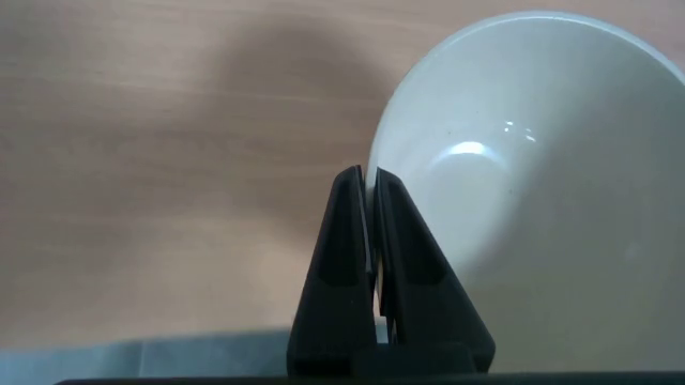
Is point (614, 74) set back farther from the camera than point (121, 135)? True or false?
False.

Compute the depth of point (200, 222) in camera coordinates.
Looks like 190 mm.

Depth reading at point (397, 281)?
About 82 mm from the camera.

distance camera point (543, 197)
I'd say 169 mm.

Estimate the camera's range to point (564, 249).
It's about 163 mm away.

